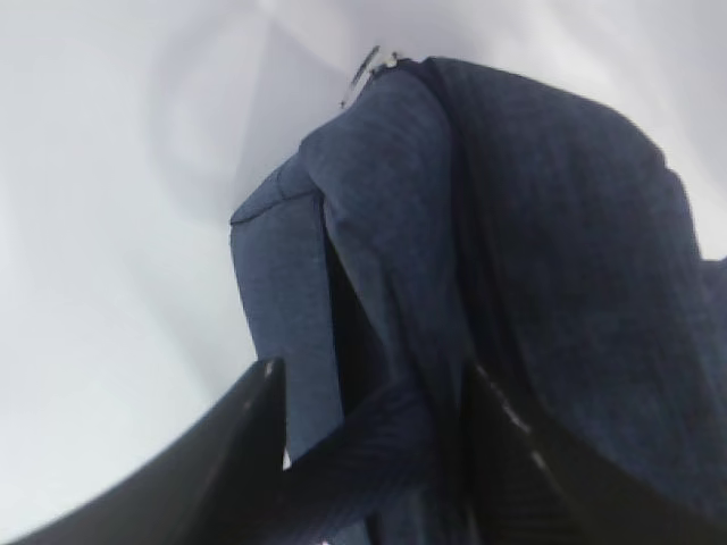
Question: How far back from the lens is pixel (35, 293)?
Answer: The camera is 264 mm from pixel (35, 293).

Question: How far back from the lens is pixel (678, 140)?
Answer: The camera is 334 mm from pixel (678, 140).

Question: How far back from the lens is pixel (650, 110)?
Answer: The camera is 327 mm from pixel (650, 110).

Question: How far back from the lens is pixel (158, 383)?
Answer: The camera is 277 mm from pixel (158, 383).

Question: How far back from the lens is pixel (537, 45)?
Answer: The camera is 303 mm from pixel (537, 45).

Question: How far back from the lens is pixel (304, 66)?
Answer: The camera is 276 mm from pixel (304, 66).

